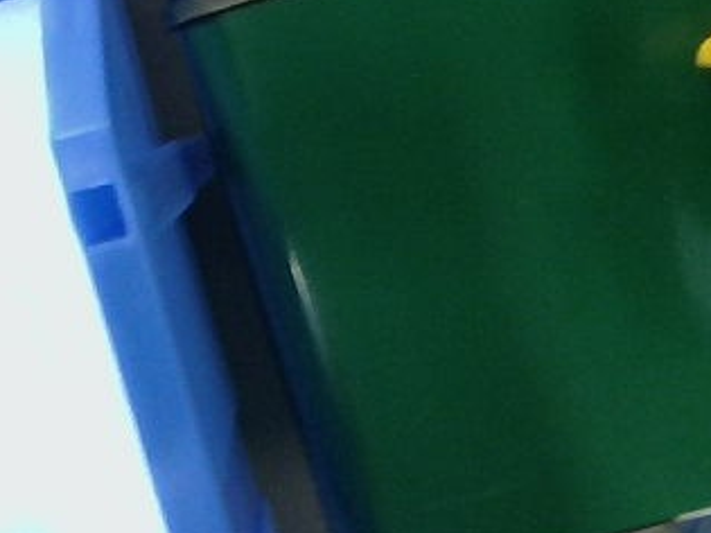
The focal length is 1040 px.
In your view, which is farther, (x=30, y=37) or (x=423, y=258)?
(x=30, y=37)

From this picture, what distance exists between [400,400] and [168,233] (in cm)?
7.2

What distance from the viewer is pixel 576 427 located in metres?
0.259

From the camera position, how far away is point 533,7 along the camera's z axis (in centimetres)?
23.8

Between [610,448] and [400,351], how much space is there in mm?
55

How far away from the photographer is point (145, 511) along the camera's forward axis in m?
0.306

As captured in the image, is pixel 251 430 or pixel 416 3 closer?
pixel 416 3

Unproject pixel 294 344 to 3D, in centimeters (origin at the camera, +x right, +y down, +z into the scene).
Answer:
(-1.5, 1.9, 25.7)

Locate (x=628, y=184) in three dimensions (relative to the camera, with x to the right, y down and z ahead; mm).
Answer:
(62, -19, 247)

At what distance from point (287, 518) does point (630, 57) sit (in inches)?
6.45

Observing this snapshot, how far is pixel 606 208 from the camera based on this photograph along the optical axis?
0.248 m

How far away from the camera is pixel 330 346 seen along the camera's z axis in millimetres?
254

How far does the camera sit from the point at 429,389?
0.843 ft

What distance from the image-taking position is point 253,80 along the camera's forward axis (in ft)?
0.785

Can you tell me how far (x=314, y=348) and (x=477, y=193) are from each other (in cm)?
5.4

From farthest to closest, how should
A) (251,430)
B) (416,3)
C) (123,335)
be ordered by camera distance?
(251,430)
(416,3)
(123,335)

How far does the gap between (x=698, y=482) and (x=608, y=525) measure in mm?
23

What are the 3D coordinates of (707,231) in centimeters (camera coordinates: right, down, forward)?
(8.0, -0.8, 25.0)

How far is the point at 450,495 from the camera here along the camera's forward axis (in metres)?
0.263

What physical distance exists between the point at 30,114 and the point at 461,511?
15.5 centimetres

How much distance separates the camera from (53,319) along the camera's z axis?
0.961 ft

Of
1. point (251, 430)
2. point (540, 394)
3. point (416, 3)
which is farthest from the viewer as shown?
point (251, 430)

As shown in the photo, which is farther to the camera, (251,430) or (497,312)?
(251,430)
